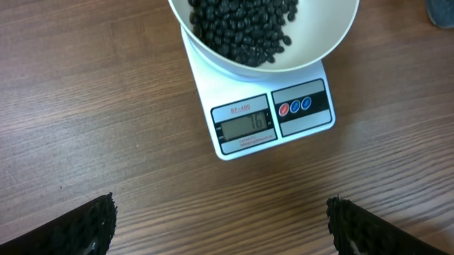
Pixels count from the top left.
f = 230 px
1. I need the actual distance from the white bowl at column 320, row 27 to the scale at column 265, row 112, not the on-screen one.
10.3 centimeters
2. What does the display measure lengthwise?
5.0 centimeters
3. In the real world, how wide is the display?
2.1 centimeters
